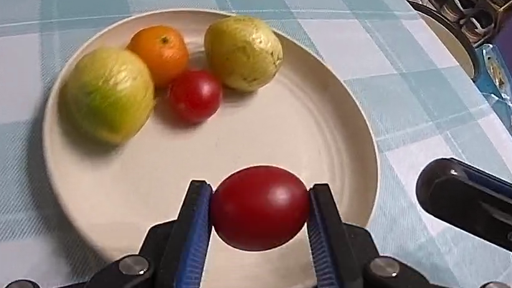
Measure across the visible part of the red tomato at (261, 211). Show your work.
Actual size ≈ 2.6 cm
Edge pixels: (250, 167), (270, 248)
Apparent size = √((270 - 250)² + (248 - 167)²) = 83 px
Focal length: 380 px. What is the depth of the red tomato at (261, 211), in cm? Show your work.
Distance = focal length · actual size / apparent size = 380 · 2.6 / 83 = 11.9 cm
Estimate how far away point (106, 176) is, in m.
0.193
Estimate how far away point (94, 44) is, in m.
0.222
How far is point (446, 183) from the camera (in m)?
0.142
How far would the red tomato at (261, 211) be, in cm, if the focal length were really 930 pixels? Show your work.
Distance = focal length · actual size / apparent size = 930 · 2.6 / 83 = 29.1 cm
